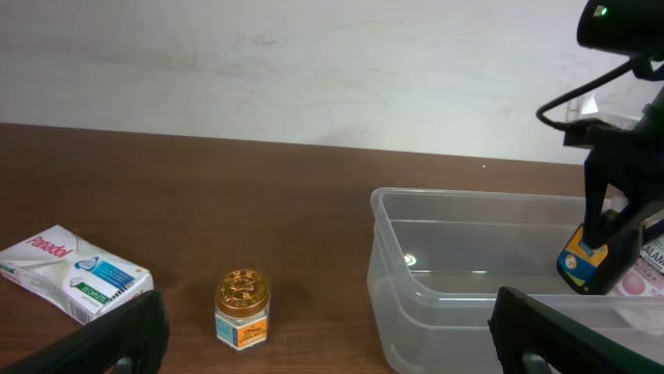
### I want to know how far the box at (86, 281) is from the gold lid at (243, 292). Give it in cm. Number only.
12

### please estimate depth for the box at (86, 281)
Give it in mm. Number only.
256

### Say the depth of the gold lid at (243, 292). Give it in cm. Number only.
24

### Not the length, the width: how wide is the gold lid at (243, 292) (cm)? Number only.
4

